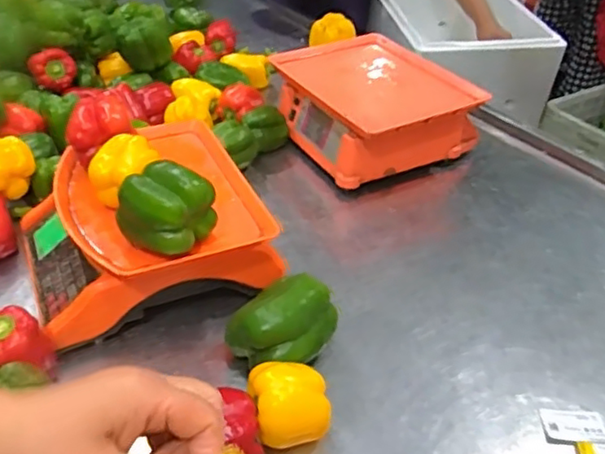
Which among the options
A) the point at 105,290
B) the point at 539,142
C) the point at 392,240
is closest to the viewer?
the point at 105,290

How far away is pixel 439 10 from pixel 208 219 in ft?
5.135

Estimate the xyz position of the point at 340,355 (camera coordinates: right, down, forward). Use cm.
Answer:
(4.4, 14.9, 70.4)

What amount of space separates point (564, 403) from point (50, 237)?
0.649m

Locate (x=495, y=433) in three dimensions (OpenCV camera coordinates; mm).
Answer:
(198, 213, 631)

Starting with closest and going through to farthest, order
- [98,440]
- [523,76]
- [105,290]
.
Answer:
[98,440], [105,290], [523,76]

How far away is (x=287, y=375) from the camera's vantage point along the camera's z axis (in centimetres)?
58.7

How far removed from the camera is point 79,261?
708 mm

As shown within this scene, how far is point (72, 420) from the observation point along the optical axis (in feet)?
0.857

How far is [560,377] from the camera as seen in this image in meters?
0.699

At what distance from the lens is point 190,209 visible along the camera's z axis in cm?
61.9

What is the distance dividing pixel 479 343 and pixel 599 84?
7.555 ft

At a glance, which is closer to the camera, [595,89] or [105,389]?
[105,389]

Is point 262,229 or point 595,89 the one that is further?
point 595,89

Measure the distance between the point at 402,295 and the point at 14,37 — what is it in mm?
851

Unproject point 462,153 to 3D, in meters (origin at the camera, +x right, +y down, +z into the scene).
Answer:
(0.271, -0.124, 1.063)

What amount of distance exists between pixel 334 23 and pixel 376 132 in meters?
0.552

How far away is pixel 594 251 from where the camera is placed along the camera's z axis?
88.3cm

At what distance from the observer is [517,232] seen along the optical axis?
35.78 inches

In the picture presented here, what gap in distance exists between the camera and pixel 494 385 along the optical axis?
683 millimetres

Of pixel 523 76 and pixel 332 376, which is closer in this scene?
pixel 332 376

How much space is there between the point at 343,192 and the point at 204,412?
70.9 cm

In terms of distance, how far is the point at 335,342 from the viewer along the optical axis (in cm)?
71.9
